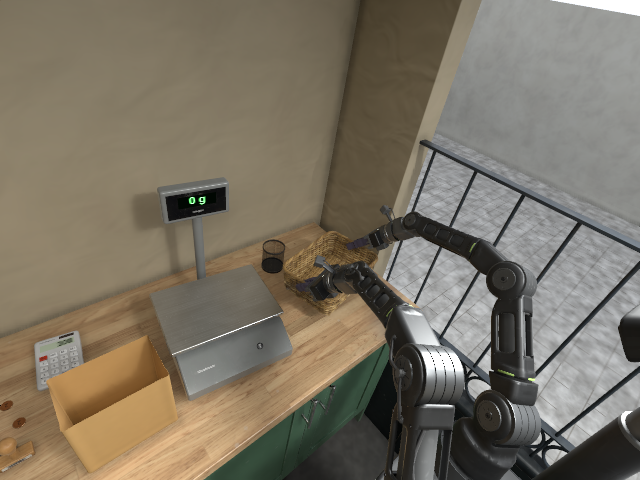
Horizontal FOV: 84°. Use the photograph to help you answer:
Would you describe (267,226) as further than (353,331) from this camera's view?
Yes

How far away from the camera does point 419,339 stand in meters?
0.595

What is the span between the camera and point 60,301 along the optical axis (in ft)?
3.320

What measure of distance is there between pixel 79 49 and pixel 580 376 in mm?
2956

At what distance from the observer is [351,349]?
1.092 meters

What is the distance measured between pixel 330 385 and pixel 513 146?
488.9cm

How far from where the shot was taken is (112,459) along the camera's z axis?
76.8 cm

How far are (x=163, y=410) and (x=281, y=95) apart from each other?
930mm

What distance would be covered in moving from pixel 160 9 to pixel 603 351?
3164 mm

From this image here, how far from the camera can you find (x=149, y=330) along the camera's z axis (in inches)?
40.91

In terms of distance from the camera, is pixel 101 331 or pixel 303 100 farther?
pixel 303 100

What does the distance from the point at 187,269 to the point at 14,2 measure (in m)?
0.820

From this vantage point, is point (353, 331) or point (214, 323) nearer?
point (214, 323)

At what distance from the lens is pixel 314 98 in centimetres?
121.2

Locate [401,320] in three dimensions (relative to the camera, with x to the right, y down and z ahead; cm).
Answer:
(14.5, 14.3, 62.6)

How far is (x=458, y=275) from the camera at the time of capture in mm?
2896

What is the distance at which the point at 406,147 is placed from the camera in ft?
3.790

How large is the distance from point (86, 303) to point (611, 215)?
5.263 metres

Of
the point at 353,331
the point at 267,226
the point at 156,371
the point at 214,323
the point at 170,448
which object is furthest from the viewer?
the point at 267,226

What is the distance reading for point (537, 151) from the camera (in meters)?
4.637

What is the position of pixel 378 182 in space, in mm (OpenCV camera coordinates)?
(214, -211, 1293)

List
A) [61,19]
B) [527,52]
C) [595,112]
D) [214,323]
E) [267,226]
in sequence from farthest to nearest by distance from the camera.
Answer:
[527,52]
[595,112]
[267,226]
[214,323]
[61,19]

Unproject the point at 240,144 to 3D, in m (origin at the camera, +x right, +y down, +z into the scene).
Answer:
(-0.252, -0.303, 1.118)
